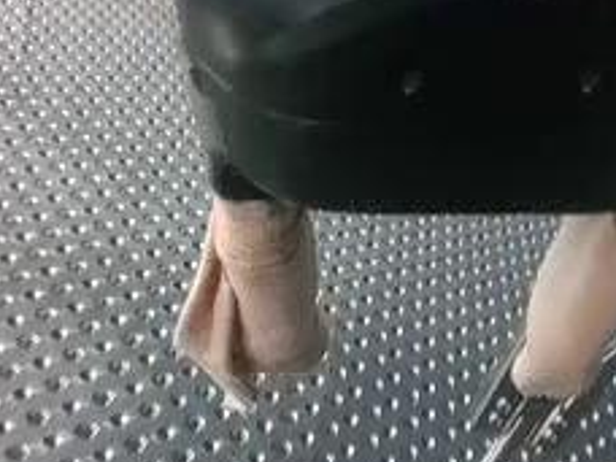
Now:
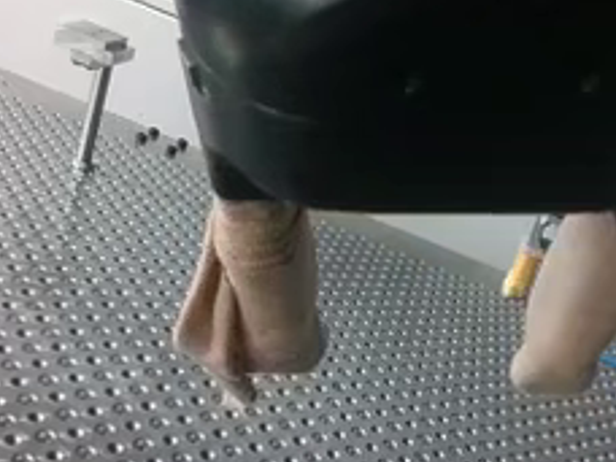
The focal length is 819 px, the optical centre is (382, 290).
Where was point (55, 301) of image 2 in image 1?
[33, 111]
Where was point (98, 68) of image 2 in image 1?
out of view
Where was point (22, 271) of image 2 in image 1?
out of view
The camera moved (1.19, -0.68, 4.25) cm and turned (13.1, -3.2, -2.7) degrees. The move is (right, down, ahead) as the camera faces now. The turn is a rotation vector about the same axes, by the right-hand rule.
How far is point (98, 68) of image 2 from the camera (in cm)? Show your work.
Match in image 1: out of view, so can't triangulate
Depth by eye ~ 63.9 cm
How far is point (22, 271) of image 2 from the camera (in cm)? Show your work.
Match in image 1: out of view, so can't triangulate
Depth by eye ~ 51.0 cm
